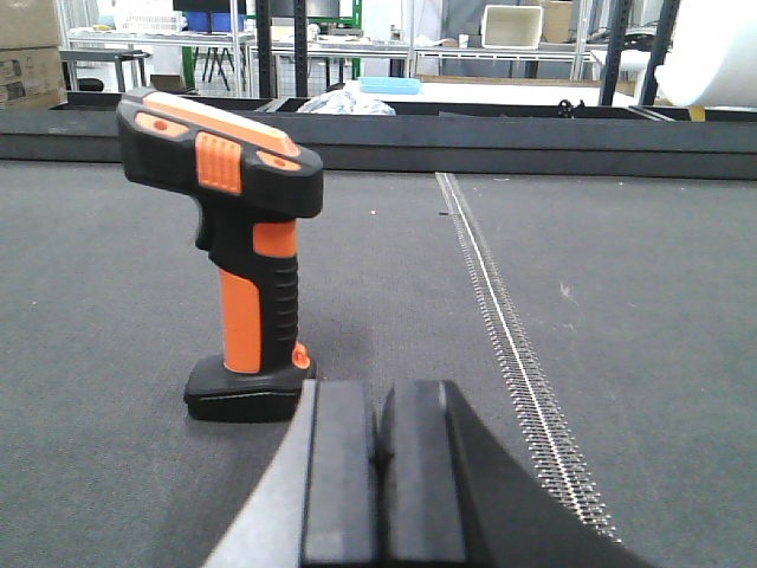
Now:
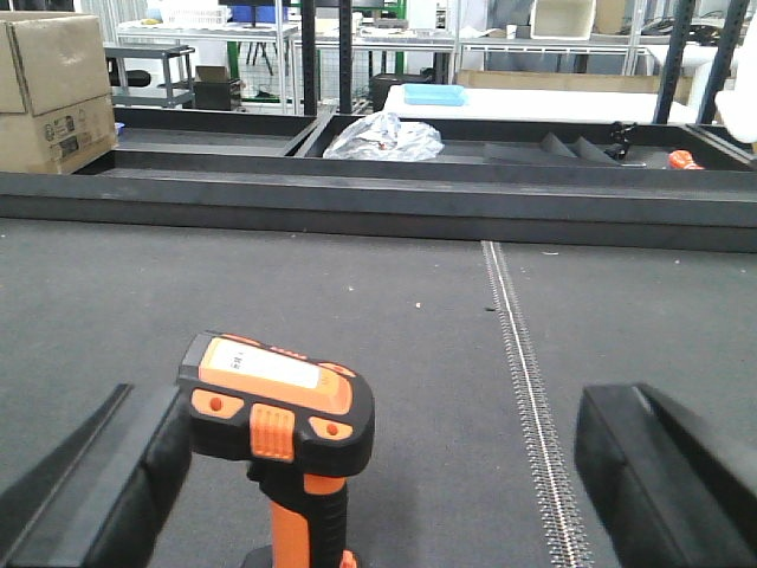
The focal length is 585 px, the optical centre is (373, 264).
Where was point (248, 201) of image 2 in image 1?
hidden
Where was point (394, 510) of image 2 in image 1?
[348, 342]
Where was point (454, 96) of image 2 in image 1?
[409, 86]
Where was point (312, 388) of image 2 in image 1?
[259, 132]
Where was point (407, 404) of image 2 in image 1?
[361, 275]
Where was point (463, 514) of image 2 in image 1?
[416, 343]
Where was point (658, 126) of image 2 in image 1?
[603, 107]
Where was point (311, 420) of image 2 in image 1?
[258, 153]
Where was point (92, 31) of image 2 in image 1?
out of view
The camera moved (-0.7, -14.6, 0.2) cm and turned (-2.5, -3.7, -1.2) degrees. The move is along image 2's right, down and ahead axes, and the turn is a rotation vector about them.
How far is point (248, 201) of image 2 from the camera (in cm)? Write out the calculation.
Same point in image 1: hidden, so can't triangulate
Estimated depth ≈ 90.7 cm
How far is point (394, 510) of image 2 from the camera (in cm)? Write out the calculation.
Same point in image 1: (348, 342)
Lens distortion: small
Corrected for the turn = (348, 342) rotated by (2.5, 3.7, 1.2) degrees = (384, 316)
Parallax in y = 316 - 510 = -194 px
Pixels from centre = 316 - 264 = 52 px
Depth = (focal length · move down - pixels from centre · move ahead) / parallax = (585 · (-14.6) - 52 · 0.2) / (-194) = (-8541 - 10.4) / (-194) = -8551.4 / (-194) = 44.1 cm
